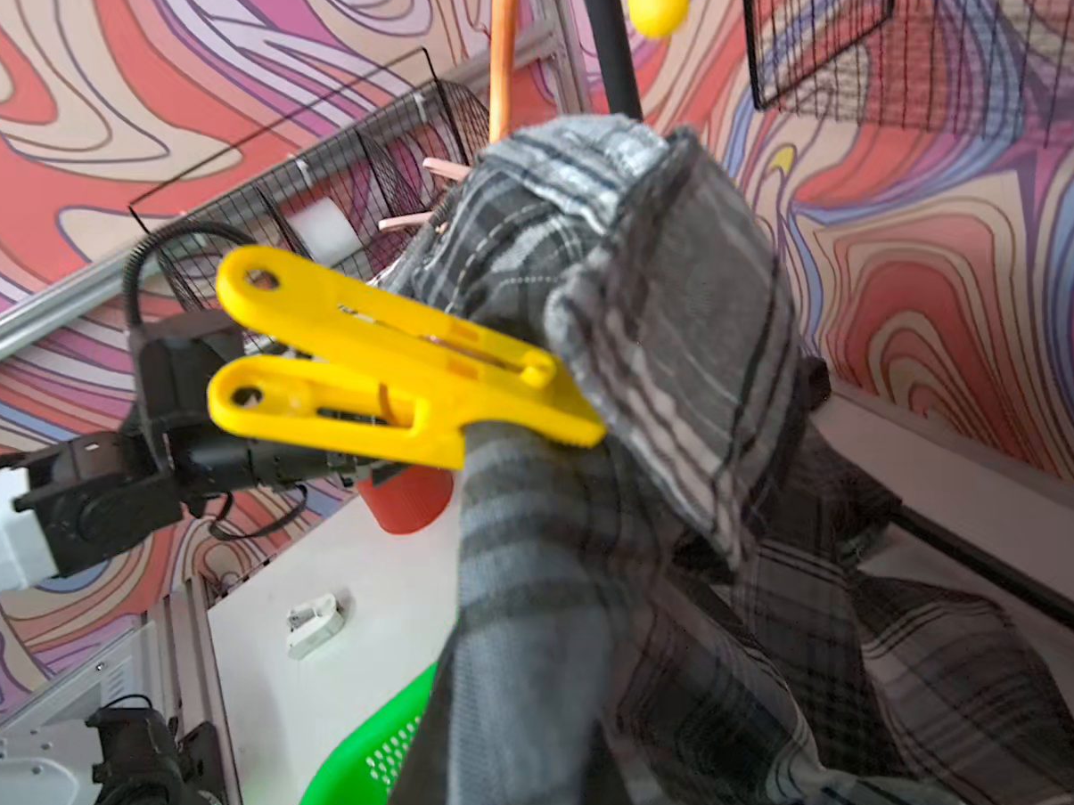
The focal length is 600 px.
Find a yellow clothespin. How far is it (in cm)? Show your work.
Pixel: (415, 369)
Endpoints: (393, 460), (419, 304)
Size in the image = sqrt((419 - 393)^2 + (460 - 304)^2) = 158 px
Physical size ≈ 2.4 cm
Depth = focal length * physical size / size in the image = 600 * 2.4 / 158 = 9.1 cm
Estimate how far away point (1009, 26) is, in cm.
42.7
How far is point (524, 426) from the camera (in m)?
0.089
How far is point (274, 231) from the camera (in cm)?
67.0
